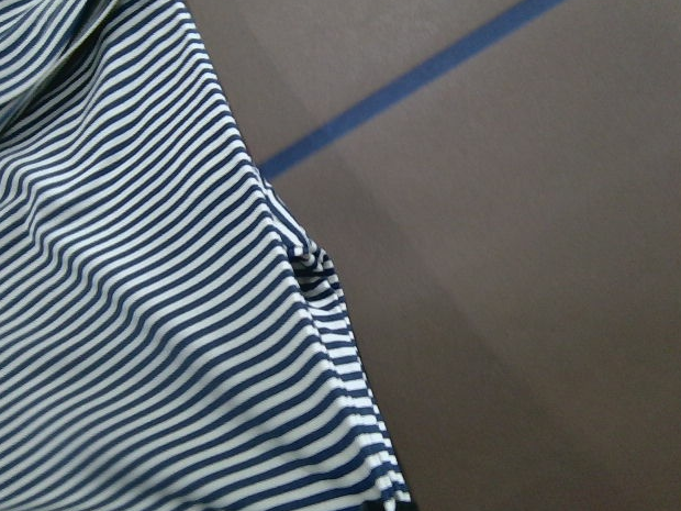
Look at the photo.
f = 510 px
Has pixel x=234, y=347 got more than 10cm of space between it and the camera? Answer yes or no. yes
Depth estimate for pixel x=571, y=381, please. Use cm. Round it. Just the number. 18
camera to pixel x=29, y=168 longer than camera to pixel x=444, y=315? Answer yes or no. yes
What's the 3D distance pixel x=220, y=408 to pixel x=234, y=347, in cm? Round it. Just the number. 2
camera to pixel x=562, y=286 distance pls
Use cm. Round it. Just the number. 18
